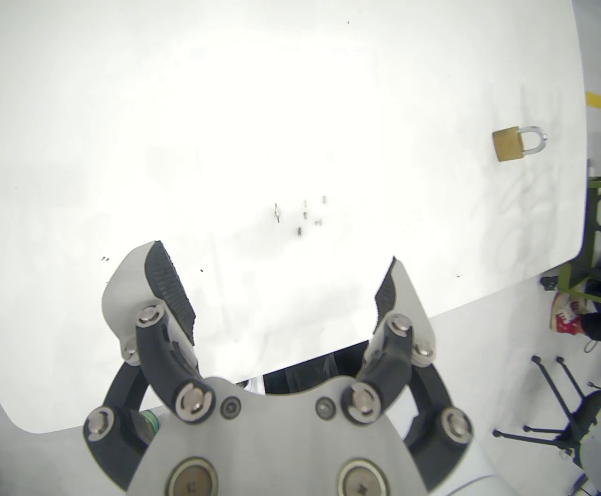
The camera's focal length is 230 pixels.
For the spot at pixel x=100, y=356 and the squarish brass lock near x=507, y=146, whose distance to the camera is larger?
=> the squarish brass lock near x=507, y=146
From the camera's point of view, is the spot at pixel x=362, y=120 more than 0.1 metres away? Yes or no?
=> yes
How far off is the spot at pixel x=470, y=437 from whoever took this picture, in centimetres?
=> ~6.2 centimetres
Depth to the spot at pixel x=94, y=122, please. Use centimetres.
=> ~18.5 centimetres
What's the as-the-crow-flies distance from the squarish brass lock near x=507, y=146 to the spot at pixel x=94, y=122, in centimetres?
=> ~49.4 centimetres
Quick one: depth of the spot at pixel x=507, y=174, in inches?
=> ~12.7 inches
